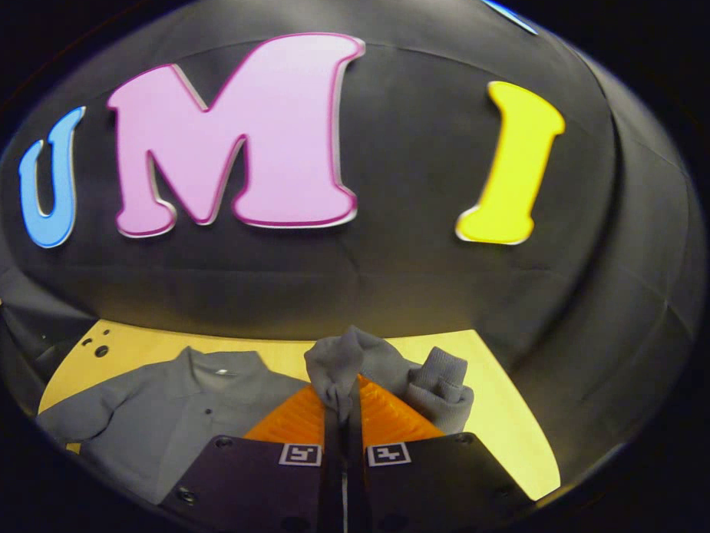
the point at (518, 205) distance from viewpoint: 25.7 cm
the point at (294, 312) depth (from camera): 36.3 cm
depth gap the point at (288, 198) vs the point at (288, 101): 6.5 cm
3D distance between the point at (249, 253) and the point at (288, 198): 9.4 cm
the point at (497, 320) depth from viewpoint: 45.6 cm
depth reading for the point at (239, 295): 32.3 cm
